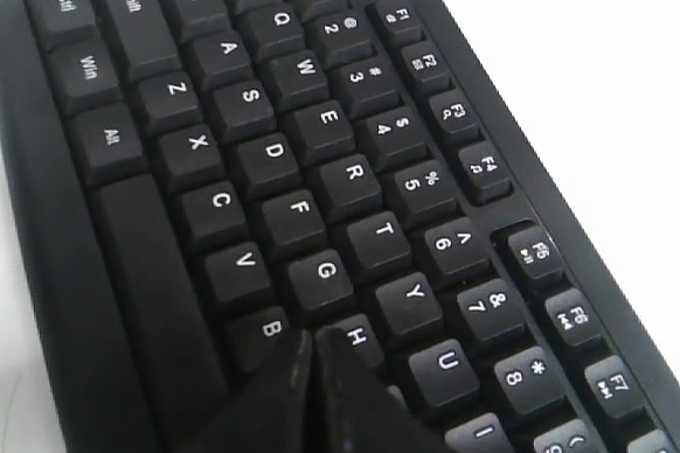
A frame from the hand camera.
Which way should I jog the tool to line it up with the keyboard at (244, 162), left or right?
I'm going with left.
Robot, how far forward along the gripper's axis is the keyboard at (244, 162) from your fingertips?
Estimated 55 millimetres.
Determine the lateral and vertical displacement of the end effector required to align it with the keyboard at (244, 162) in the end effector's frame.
You'd move 18 millimetres to the left and 38 millimetres up.
